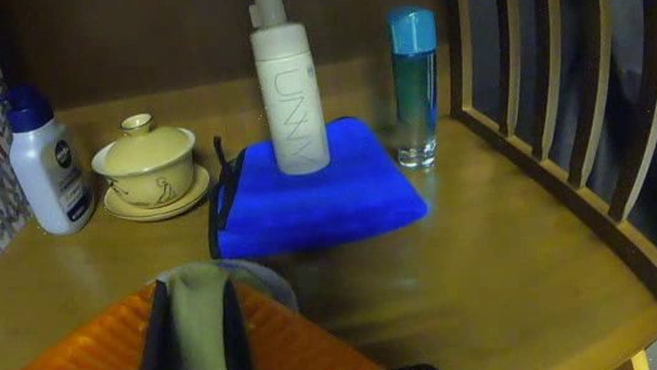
Measured in 3D, the distance from the blue-capped bottle at 414,84 to the wooden countertop at 504,299 is 18.1 cm.
Measured in 3D, the distance from the white pump bottle at 289,90 to the small white bottle at 49,166 is 18.1 cm.
Measured in 3D, the distance from the saucer at 161,212 to the blue cloth at 317,197 is 11.1 cm.
Measured in 3D, the distance from the spot at 379,216 to the spot at 55,111 is 31.7 cm.
Measured in 3D, the distance from the spot at 347,97 to the spot at 127,23 is 22.0 cm.
Measured in 3D, the distance from the spot at 345,154 to the spot at 472,117 is 14.0 cm.
